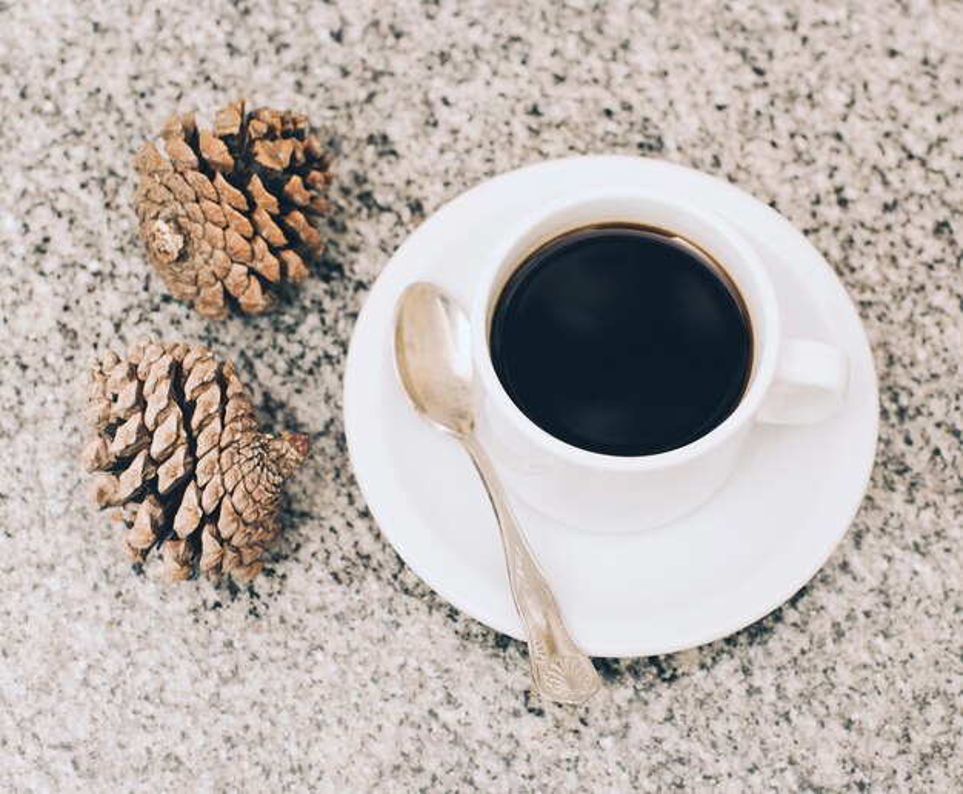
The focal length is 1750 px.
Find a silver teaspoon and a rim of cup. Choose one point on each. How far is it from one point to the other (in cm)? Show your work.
Silver teaspoon: pixel (453, 416), depth ≈ 50.5 cm
Rim of cup: pixel (536, 242), depth ≈ 47.3 cm
Difference across the image ≈ 5.3 cm
Depth difference = 50.5 − 47.3 = 3.2 cm
Total distance = √(difference across the image² + depth difference²) = √(5.3² + 3.2²) = 6.2 cm
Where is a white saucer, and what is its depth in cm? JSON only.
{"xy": [585, 563], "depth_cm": 49.4}
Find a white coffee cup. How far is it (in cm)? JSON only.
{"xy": [665, 473], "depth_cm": 45.4}
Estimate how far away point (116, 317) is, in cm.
55.8
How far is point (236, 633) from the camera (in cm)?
53.9
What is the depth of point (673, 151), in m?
0.563
